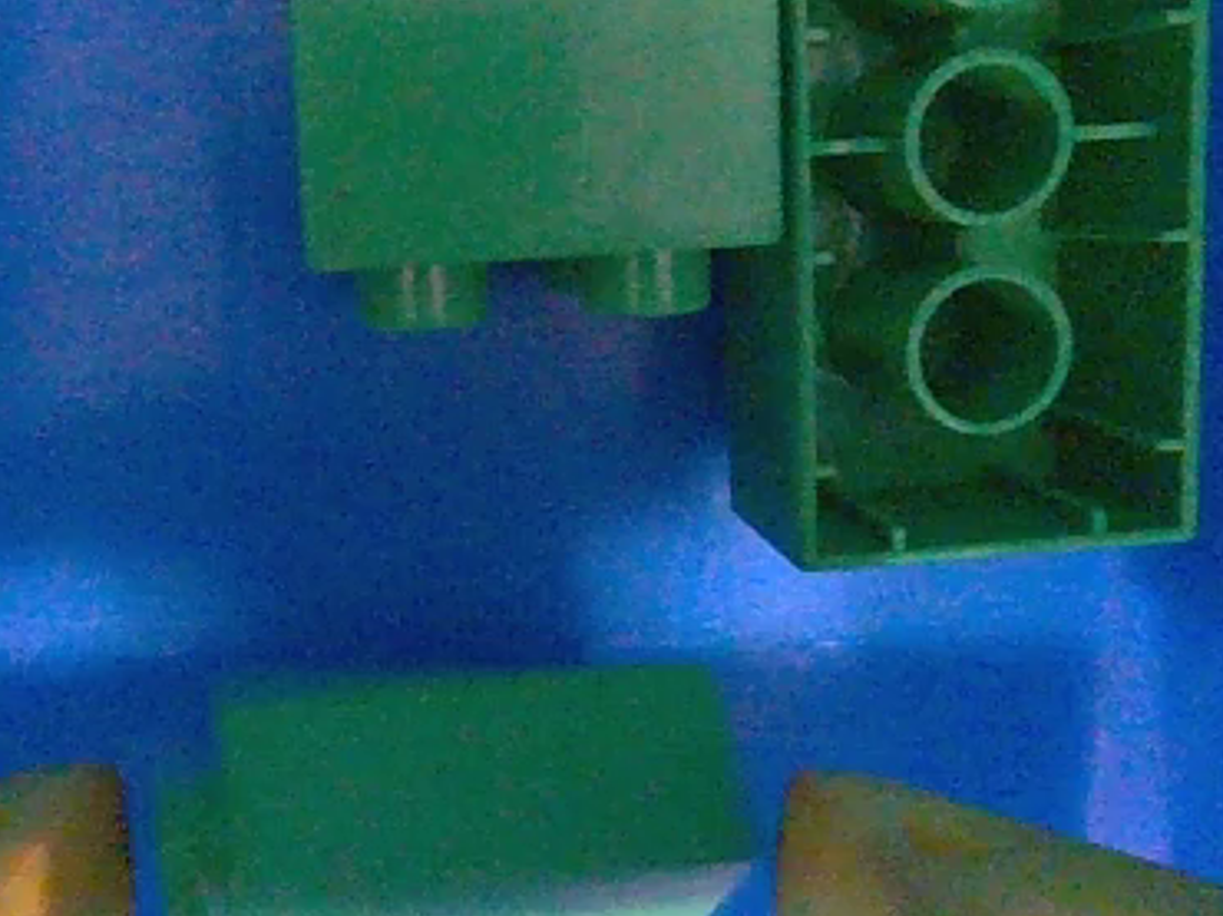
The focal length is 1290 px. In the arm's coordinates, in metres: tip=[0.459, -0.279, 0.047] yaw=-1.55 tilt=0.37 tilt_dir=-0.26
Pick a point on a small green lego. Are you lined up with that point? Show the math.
Small green lego: at (451, 834)
Going straight down, the gripper lands at: (450, 838)
Error right in the image ≈ -0.001 m
Error up in the image ≈ 0.001 m
Image right, in the arm's axes = (cos(yaw), sin(yaw)) = (cos(-1.55), sin(-1.55)) = (0.021, -1.000)
Image up, in the arm's axes = (-sin(yaw), cos(yaw)) = (1.000, 0.021)
Move = error right × image right + error up × image up = -0.001 × (0.021, -1.000) + 0.001 × (1.000, 0.021) = (0.001, 0.001) m
New position = tip + move = (0.459, -0.279) + (0.001, 0.001) = (0.460, -0.278) m
Length of the move = √(0.001² + 0.001²) = 0.001 m
Lined up (within 0.02 m)? 0.001 < 0.02, so yes
